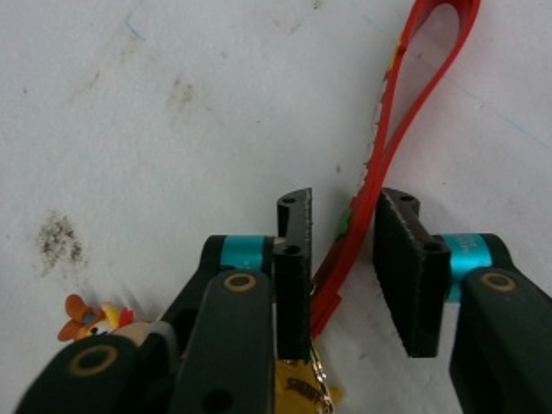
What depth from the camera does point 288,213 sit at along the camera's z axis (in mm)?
86

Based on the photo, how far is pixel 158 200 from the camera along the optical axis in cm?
13.3

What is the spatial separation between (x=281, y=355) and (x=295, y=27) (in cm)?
9.9

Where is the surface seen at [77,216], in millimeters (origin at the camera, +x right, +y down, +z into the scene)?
(-72, 4, 145)

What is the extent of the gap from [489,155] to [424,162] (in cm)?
1.7

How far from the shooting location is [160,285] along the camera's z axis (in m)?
0.129

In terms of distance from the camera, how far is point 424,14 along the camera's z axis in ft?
0.350

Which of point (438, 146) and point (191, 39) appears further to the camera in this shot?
point (191, 39)

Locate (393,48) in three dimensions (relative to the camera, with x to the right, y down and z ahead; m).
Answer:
(0.035, -0.047, 0.111)

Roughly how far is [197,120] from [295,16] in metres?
0.047

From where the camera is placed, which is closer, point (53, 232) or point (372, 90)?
point (372, 90)

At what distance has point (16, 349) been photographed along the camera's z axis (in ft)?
0.484

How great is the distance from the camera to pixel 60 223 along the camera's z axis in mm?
147

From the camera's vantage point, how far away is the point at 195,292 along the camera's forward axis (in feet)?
0.242

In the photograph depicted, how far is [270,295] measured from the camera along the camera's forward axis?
6.4cm

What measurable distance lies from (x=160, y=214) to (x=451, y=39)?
0.348ft
